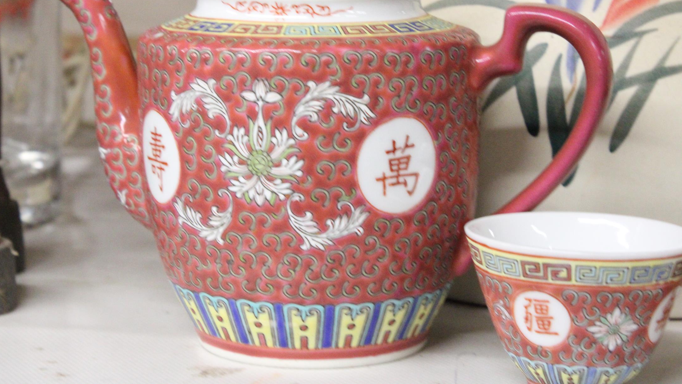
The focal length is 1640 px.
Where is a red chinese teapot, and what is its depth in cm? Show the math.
Position in the image: (313, 146)
Endpoints: (101, 146), (584, 146)
Apparent span = 584 - 101 = 483 px
Physical span: about 18.5 cm
Depth = focal length * physical span / apparent span = 1640 * 18.5 / 483 = 62.8 cm
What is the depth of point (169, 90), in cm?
63.1
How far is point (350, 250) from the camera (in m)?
0.62
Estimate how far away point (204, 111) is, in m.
0.62
